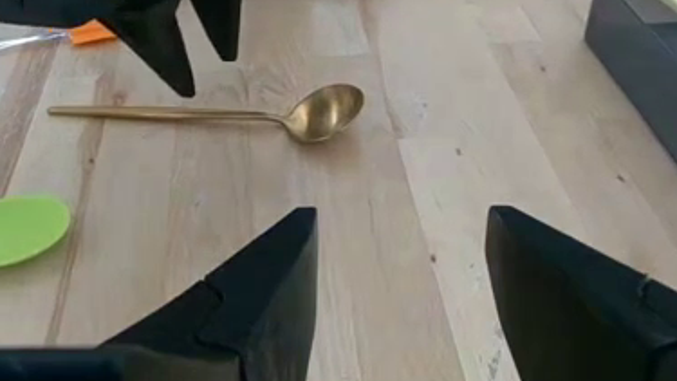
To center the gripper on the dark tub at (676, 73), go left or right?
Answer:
right
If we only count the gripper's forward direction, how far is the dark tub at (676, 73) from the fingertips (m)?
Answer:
Close to 0.255 m.
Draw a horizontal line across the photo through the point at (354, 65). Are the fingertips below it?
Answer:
Yes.
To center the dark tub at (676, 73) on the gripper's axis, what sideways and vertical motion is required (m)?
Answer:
Move the gripper 0.194 m right and 0.037 m down.
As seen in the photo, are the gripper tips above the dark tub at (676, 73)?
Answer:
No.
